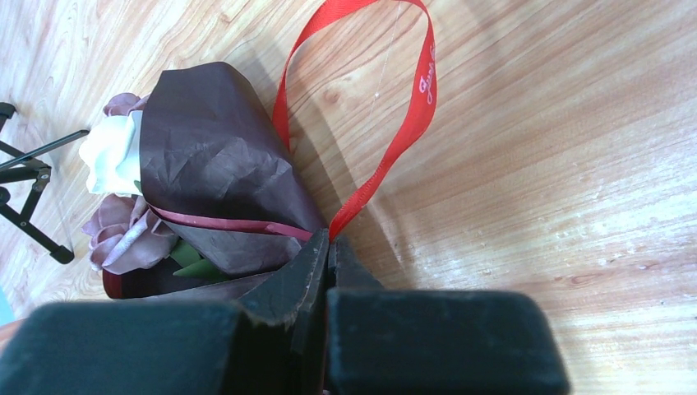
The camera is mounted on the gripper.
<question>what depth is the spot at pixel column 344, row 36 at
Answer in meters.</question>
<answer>0.16 meters, roughly.</answer>
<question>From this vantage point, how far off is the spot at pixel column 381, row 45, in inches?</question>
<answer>It's 6 inches away.</answer>
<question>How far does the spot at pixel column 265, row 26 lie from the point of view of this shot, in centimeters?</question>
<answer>Maybe 18 centimeters.</answer>
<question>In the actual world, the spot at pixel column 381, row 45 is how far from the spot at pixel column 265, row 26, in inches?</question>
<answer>Straight line: 3 inches.</answer>
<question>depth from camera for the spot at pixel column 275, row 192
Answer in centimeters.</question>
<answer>Estimated at 16 centimeters.</answer>
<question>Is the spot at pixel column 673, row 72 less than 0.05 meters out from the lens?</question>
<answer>Nope.</answer>
